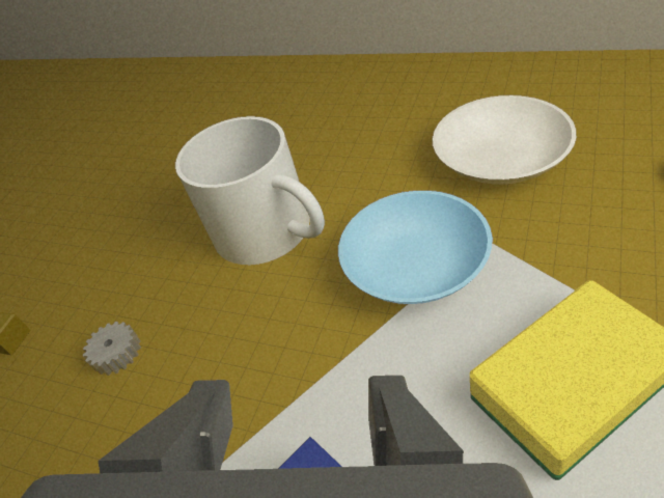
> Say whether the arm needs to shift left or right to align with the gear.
left
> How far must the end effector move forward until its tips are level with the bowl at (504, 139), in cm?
approx. 36.0 centimeters
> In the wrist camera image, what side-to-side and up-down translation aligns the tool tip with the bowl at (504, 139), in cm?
15.8 centimeters to the right, 3.7 centimeters up
